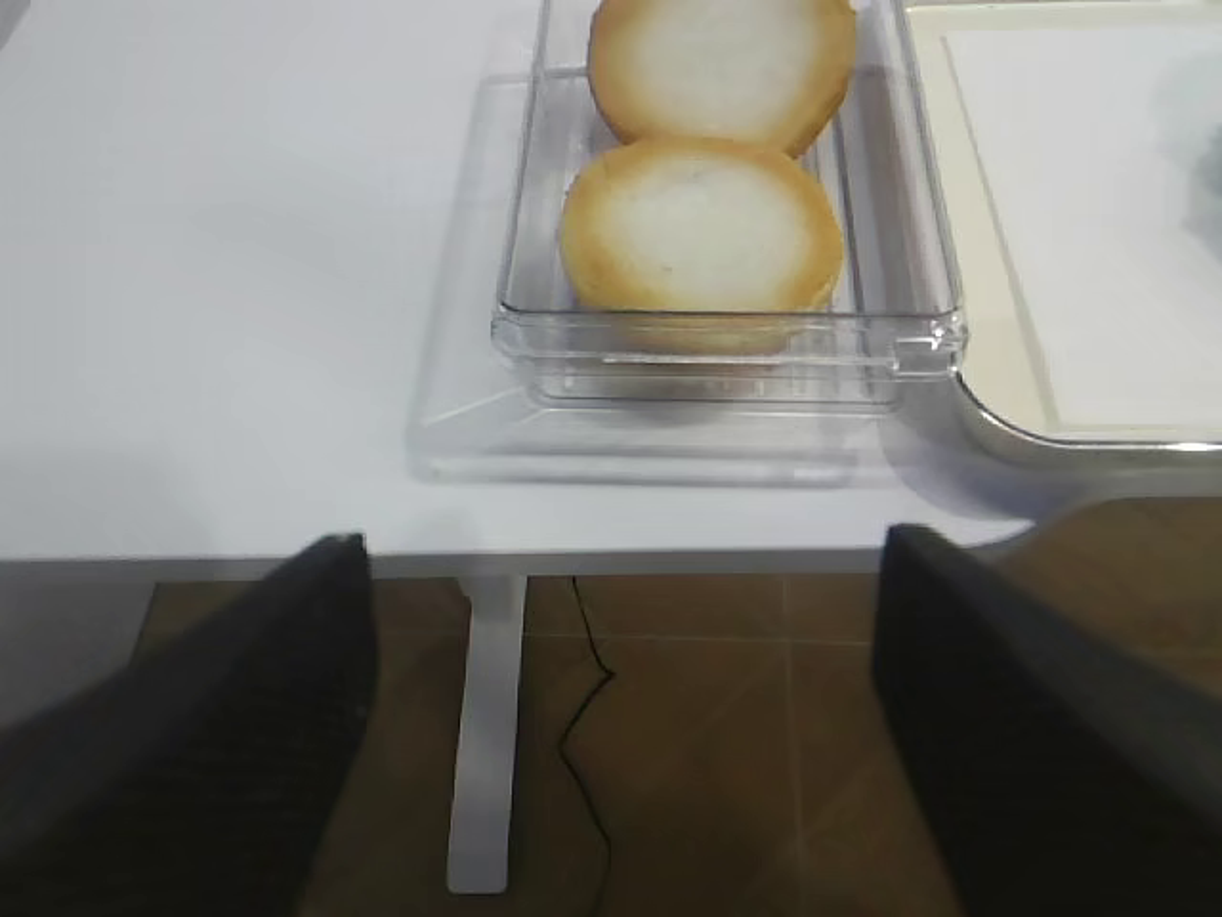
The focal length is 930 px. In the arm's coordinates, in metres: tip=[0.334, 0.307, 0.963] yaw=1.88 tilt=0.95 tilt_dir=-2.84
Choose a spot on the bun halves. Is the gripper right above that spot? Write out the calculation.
Bun halves: at (701, 218)
Going straight down, the gripper lands at: (613, 827)
Error right in the picture ~ 0.031 m
Error up in the picture ~ 0.180 m
Picture right, in the arm's axes = (cos(yaw), sin(yaw)) = (cos(1.88), sin(1.88)) = (-0.304, 0.953)
Picture up, in the arm's axes = (-sin(yaw), cos(yaw)) = (-0.953, -0.304)
Move = error right * picture right + error up * picture up = 0.031 * (-0.304, 0.953) + 0.180 * (-0.953, -0.304) = (-0.181, -0.025) m
Target = tip + move = (0.334, 0.307) + (-0.181, -0.025) = (0.153, 0.282) m
Distance to move = sqrt((-0.181)**2 + (-0.025)**2) = 0.183 m
Lined up (within 0.02 m)? 0.183 >= 0.02, so no
